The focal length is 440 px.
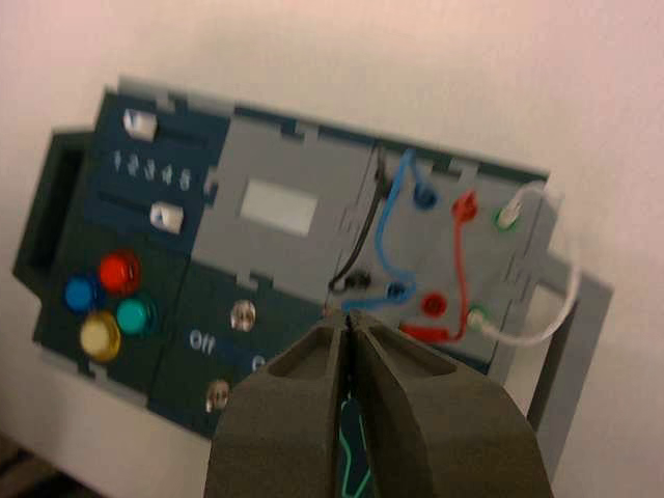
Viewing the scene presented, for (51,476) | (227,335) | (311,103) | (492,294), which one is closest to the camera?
(492,294)

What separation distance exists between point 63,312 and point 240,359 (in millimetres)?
143

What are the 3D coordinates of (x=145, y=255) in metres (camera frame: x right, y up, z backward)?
(-0.129, -0.005, -0.300)

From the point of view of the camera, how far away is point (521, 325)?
0.792 ft

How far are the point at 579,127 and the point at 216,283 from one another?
267 millimetres

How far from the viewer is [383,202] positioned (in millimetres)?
264

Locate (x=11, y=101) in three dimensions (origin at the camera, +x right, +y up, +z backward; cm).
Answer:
(-34.1, 15.8, -45.6)

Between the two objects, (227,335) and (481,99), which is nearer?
(227,335)

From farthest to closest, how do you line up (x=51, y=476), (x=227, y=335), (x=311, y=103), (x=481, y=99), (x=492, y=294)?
(x=51, y=476)
(x=311, y=103)
(x=481, y=99)
(x=227, y=335)
(x=492, y=294)

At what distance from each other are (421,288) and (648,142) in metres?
0.185

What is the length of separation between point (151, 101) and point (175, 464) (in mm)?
302

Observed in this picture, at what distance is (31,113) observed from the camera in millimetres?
449

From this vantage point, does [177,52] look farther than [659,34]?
Yes

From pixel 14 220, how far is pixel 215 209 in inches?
11.64

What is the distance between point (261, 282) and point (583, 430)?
0.225 meters

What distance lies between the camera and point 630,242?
28.8 centimetres

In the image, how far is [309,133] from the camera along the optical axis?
0.278m

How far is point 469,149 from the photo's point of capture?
1.051 feet

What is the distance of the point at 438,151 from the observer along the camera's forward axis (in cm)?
25.8

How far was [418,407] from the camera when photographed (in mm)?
76

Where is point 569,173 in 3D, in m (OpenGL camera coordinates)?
(0.160, 0.051, -0.302)

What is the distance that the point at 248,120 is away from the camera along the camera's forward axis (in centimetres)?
28.9

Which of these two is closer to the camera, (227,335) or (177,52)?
(227,335)
